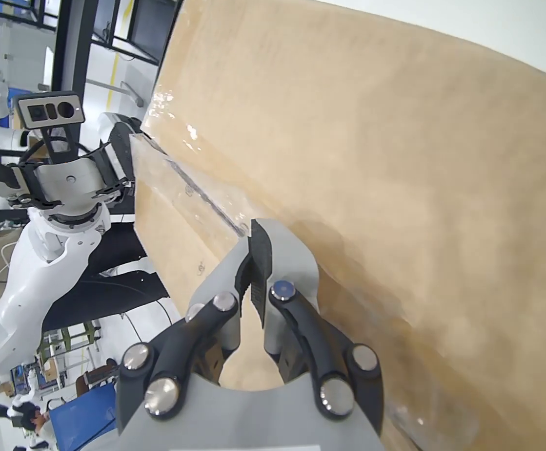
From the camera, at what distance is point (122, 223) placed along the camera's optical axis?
2.666ft

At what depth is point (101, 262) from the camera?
29.18 inches

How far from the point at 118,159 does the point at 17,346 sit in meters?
0.426

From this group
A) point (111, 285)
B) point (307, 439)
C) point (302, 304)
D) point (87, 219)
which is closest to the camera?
point (307, 439)

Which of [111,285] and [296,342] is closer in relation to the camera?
[296,342]

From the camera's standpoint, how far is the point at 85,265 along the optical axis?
1.200 ft

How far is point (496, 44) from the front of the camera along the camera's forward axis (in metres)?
0.180

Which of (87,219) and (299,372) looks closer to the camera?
(299,372)

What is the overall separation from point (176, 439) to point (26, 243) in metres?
0.455

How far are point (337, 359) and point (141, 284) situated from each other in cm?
92.8

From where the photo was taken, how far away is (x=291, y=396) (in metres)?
0.059

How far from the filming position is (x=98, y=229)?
0.339m

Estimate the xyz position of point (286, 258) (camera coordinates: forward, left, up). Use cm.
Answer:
(9.2, -0.4, -1.4)

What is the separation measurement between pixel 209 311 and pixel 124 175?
0.221 metres

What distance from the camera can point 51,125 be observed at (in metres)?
0.237

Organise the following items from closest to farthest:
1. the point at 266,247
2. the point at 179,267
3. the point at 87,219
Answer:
the point at 266,247 → the point at 179,267 → the point at 87,219

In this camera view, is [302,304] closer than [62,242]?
Yes

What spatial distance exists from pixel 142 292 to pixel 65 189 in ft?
2.347

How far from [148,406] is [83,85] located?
2.279 feet

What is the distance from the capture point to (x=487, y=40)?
183 millimetres

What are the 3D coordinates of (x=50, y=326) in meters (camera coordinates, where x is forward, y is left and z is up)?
(0.629, 0.654, -0.301)

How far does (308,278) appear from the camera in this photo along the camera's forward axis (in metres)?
0.088

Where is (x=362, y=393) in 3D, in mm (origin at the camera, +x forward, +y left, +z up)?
(63, -24, -45)
